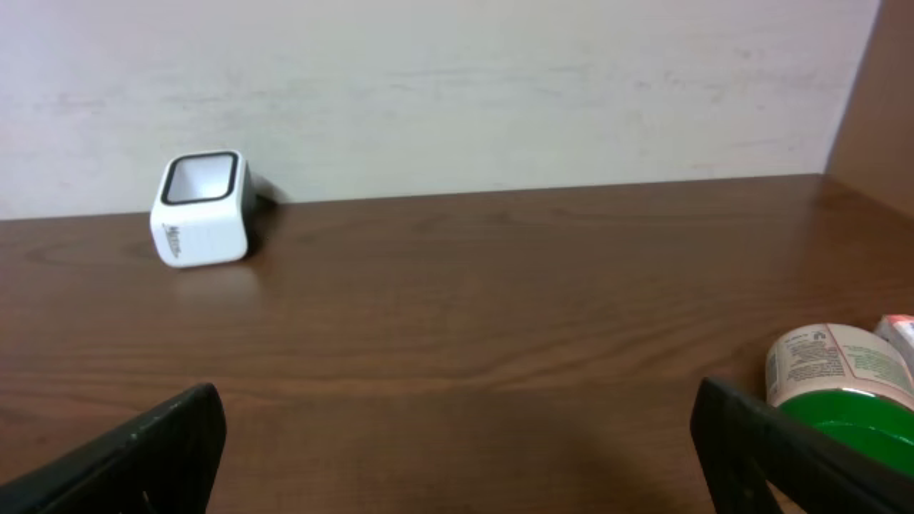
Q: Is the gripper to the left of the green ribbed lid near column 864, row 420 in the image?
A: Yes.
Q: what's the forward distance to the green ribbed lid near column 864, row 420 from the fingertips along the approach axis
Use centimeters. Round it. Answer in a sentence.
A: Looking down the gripper's axis, the fingertips are behind the green ribbed lid near column 864, row 420 by 10 cm.
